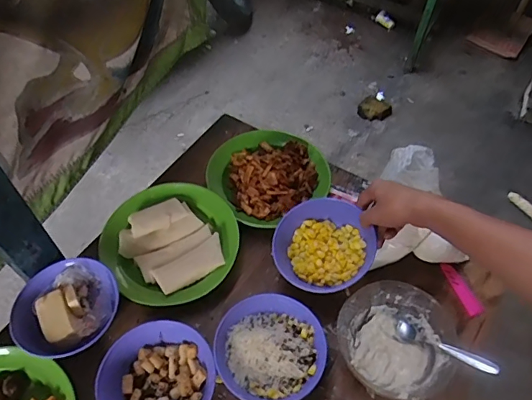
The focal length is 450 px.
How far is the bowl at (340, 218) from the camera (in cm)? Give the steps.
Opposite edges: (271, 245), (377, 245)
Real size across the view ≈ 16.4 cm
Apparent size = 377 − 271 = 106 px
Distance from the camera = focal length × real size ÷ apparent size = 450 × 16.4 ÷ 106 = 69.6 cm
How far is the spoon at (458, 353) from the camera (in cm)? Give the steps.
Opposite edges: (395, 326), (497, 374)
Real size across the view ≈ 15.1 cm
Apparent size = √((497 − 395)² + (374 − 326)²) = 113 px
Distance from the camera = focal length × real size ÷ apparent size = 450 × 15.1 ÷ 113 = 60.1 cm
